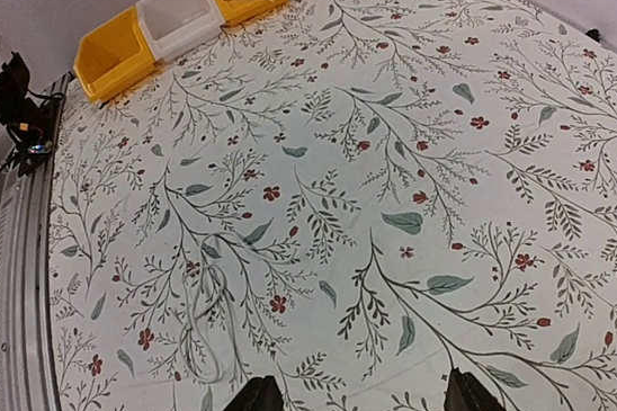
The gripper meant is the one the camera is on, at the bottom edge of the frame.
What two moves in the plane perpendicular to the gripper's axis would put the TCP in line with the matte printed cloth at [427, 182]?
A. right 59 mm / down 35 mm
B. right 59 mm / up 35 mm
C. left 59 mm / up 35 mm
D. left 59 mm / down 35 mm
A. right 59 mm / down 35 mm

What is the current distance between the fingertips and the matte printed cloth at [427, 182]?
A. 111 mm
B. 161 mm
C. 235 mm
C. 235 mm

